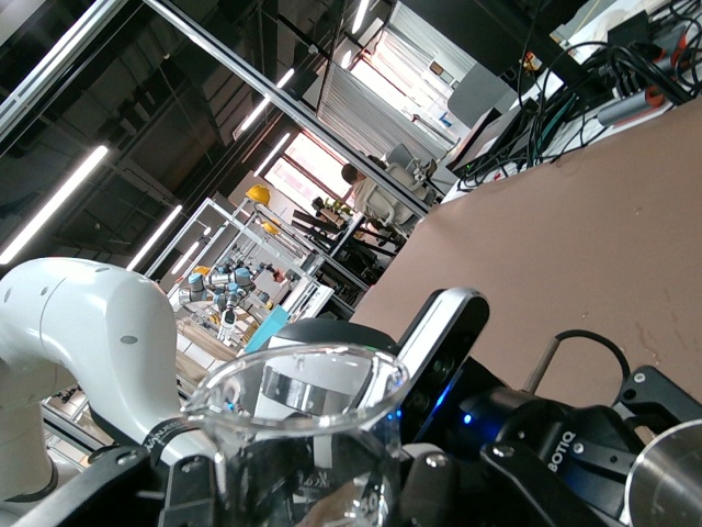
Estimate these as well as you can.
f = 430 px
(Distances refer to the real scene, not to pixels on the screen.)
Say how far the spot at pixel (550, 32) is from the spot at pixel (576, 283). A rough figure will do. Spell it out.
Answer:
Sixty centimetres.
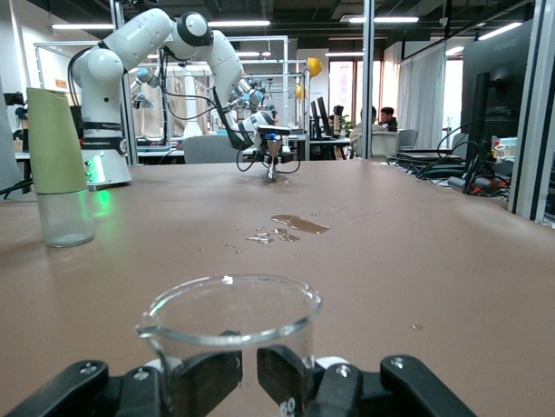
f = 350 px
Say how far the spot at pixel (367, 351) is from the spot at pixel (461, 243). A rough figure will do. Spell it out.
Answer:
Thirty-two centimetres.
